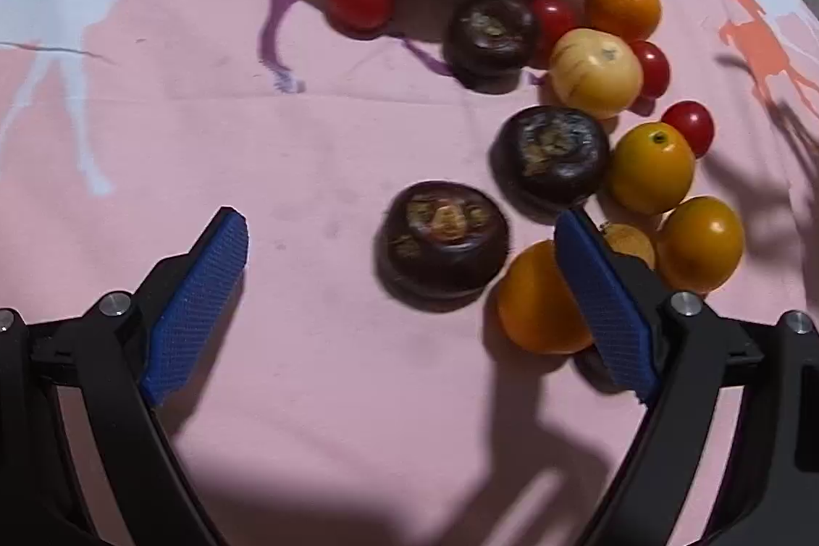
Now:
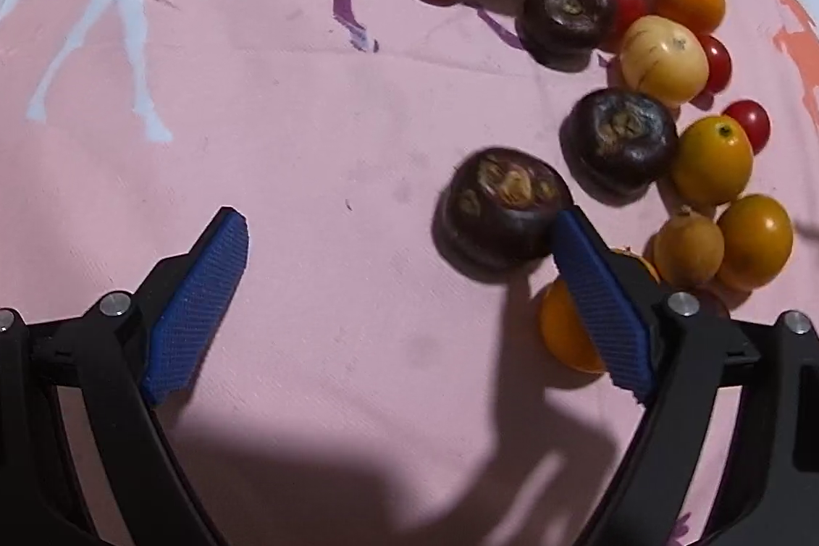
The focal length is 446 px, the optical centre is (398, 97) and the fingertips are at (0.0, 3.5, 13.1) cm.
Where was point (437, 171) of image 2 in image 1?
[365, 206]
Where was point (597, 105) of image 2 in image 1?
[522, 126]
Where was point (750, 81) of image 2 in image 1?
[693, 80]
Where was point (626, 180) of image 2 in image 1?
[558, 198]
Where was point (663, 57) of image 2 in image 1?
[591, 70]
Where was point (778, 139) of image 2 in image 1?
[724, 136]
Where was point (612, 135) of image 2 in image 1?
[539, 155]
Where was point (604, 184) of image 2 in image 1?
[536, 203]
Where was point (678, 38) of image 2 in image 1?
[607, 49]
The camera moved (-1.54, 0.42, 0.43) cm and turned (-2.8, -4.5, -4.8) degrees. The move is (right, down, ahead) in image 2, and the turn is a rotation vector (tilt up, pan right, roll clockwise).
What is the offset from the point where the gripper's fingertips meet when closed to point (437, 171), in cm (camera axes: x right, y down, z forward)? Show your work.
Match in image 1: (365, 206)
Lens distortion: small
Without the rotation = (365, 206) rotated by (2.8, 4.5, 4.8) degrees = (392, 181)
Disparity in x = 392 − 437 = -45 px
Pixels from centre = 392 − 398 = -6 px
Depth = (focal length × move right − pixels from centre × move ahead) ÷ disparity = (446 × (-1.54) − (-6) × 0.43) ÷ (-45) = (-686.84 − (-2.58)) ÷ (-45) = -684.26 ÷ (-45) = 15.2 cm
Right of the camera = (x − centre x) × depth ÷ focal length = (437 − 398) × 15.2 ÷ 446 = 1.3 cm
Down from the camera = (y − centre y) × depth ÷ focal length = (171 − 97) × 15.2 ÷ 446 = 2.5 cm
From the fingertips = (right, down, depth) − fingertips = (1.3, 2.5, 15.2) − (0.0, 3.5, 13.1) = (1.3, -1.0, 2.1) cm
Would the fingertips close on that exact spot? no
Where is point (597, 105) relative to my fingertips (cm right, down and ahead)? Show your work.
Match in image 1: (522, 126)
Lens distortion: too large to triangulate
Depth ≈ 15.3 cm
Right of the camera ≈ 7.3 cm
Down from the camera ≈ 0.3 cm
From the fingertips = (right, down, depth) − fingertips = (7.3, 0.3, 15.3) − (0.0, 3.5, 13.1) = (7.3, -3.2, 2.2) cm
Would the fingertips close on that exact spot? no
